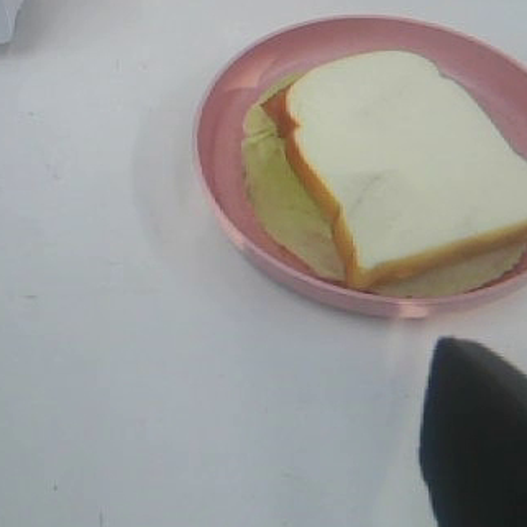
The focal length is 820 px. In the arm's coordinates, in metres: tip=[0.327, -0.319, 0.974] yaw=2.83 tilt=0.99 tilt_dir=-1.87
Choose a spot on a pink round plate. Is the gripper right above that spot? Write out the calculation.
Pink round plate: at (229, 176)
Where the gripper would land: below the picture
Gap right in the picture ~ 0.027 m
Gap up in the picture ~ 0.223 m
Picture right, in the arm's axes = (cos(yaw), sin(yaw)) = (cos(2.83), sin(2.83)) = (-0.952, 0.307)
Picture up, in the arm's axes = (-sin(yaw), cos(yaw)) = (-0.307, -0.952)
Move = gap right * picture right + gap up * picture up = 0.027 * (-0.952, 0.307) + 0.223 * (-0.307, -0.952) = (-0.094, -0.204) m
Target = tip + move = (0.327, -0.319) + (-0.094, -0.204) = (0.233, -0.523) m
Length of the move = sqrt((-0.094)**2 + (-0.204)**2) = 0.225 m
Lined up (within 0.02 m)? 0.225 >= 0.02, so no
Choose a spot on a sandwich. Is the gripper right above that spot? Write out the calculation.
Sandwich: at (401, 169)
Where the gripper would land: below the picture
Gap right in the picture ~ 0.108 m
Gap up in the picture ~ 0.196 m
Picture right, in the arm's axes = (cos(yaw), sin(yaw)) = (cos(2.83), sin(2.83)) = (-0.952, 0.307)
Picture up, in the arm's axes = (-sin(yaw), cos(yaw)) = (-0.307, -0.952)
Move = gap right * picture right + gap up * picture up = 0.108 * (-0.952, 0.307) + 0.196 * (-0.307, -0.952) = (-0.163, -0.153) m
Target = tip + move = (0.327, -0.319) + (-0.163, -0.153) = (0.164, -0.472) m
Length of the move = sqrt((-0.163)**2 + (-0.153)**2) = 0.224 m
Lined up (within 0.02 m)? 0.224 >= 0.02, so no
